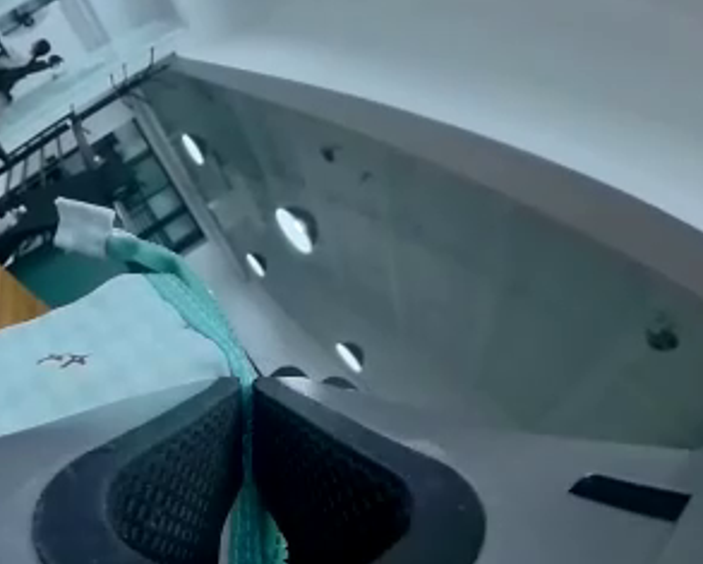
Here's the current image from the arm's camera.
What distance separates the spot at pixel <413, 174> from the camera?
12 ft.
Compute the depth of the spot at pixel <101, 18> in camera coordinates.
11 ft.
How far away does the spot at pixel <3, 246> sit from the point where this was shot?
4 ft.
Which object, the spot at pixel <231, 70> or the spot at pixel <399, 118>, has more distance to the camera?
The spot at pixel <231, 70>.
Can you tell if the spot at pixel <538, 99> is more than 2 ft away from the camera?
Yes.
